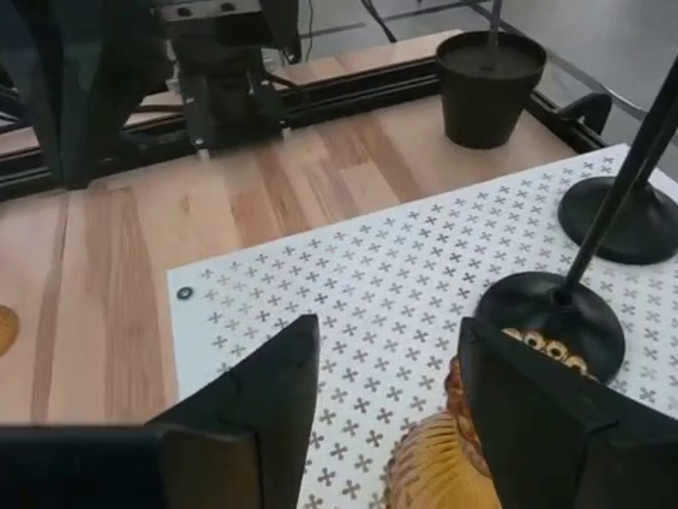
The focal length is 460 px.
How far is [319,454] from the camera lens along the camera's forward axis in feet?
0.631

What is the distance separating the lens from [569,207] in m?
0.269

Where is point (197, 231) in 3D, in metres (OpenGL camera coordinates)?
(-0.150, 0.025, -0.491)

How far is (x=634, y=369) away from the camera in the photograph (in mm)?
207

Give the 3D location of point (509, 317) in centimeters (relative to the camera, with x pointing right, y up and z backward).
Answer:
(8.0, -3.0, -21.4)

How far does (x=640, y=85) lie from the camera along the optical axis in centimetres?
223.2

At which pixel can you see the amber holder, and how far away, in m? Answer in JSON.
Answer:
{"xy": [438, 460], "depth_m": 0.146}

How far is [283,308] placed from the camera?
24.4 centimetres

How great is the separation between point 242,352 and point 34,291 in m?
0.334

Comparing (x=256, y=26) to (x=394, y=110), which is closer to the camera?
(x=256, y=26)

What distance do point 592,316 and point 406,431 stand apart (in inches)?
3.90

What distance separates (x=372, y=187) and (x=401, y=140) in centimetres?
9.7

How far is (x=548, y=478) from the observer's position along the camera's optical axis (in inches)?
2.56

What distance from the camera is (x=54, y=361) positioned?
0.394 m

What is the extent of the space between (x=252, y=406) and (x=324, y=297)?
184 mm

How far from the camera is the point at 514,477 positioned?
76mm

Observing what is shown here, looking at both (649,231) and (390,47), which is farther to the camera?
(390,47)

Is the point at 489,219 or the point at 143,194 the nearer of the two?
the point at 489,219
